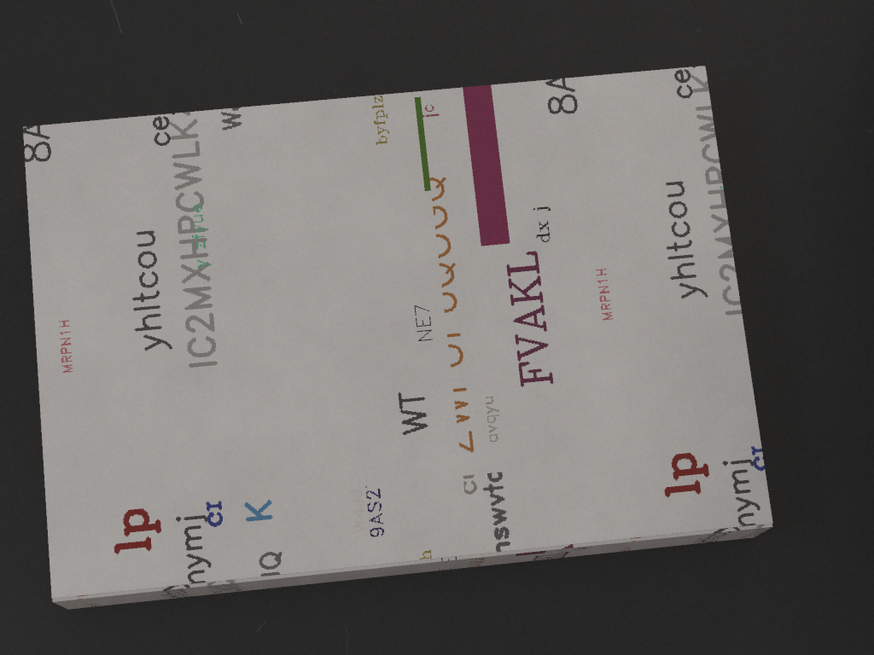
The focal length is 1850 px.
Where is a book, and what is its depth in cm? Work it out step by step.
Location: (387, 337)
Edges: (37, 368), (740, 305)
Apparent size = √((740 - 37)² + (368 - 305)²) = 706 px
Real size ≈ 21.1 cm
Distance = focal length · real size / apparent size = 1850 · 21.1 / 706 = 55.3 cm
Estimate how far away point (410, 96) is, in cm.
57.1
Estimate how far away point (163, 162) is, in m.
0.563
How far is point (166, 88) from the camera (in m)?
0.599
